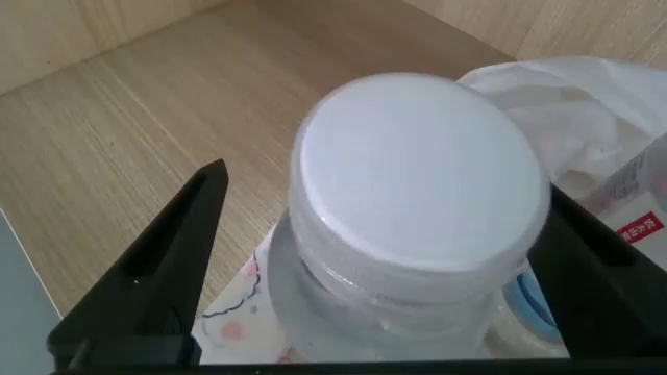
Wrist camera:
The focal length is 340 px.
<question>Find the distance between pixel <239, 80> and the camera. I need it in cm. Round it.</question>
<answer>About 29 cm</answer>
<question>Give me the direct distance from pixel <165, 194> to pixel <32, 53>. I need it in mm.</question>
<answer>About 207 mm</answer>
